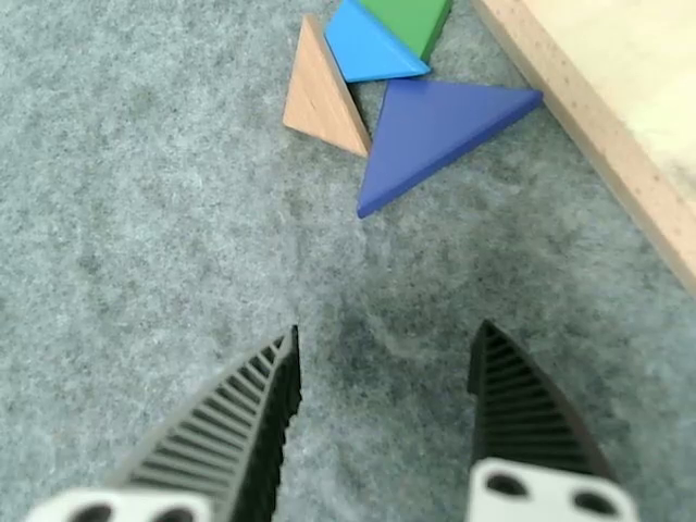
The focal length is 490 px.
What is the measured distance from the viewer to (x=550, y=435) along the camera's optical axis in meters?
0.083

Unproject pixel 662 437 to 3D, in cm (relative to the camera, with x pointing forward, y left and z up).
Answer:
(11.3, -7.4, -4.1)

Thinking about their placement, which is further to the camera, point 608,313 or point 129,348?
point 129,348

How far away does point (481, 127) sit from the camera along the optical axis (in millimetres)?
135

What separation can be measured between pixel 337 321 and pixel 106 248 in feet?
0.267

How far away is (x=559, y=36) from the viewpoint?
138 millimetres

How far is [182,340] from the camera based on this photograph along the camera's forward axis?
148 millimetres

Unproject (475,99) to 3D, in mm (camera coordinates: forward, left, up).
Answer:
(138, -39, 44)

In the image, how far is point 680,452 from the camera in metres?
0.111

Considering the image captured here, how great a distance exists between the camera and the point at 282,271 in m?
0.145

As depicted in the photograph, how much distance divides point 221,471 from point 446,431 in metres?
0.065

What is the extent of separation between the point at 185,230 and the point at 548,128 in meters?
0.110

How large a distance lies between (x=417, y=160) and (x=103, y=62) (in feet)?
0.413

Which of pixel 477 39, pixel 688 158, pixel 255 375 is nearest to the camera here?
pixel 255 375

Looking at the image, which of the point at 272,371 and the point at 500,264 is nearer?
the point at 272,371

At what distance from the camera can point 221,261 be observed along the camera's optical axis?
0.492 feet

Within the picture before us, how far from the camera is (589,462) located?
0.253ft

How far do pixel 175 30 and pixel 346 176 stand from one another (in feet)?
0.292

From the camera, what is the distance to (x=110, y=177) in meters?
0.168

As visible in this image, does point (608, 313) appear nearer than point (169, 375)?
Yes

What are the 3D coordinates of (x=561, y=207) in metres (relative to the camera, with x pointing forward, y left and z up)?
(0.129, -0.059, 0.013)

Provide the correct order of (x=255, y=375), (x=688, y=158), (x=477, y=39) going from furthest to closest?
(x=477, y=39) → (x=688, y=158) → (x=255, y=375)
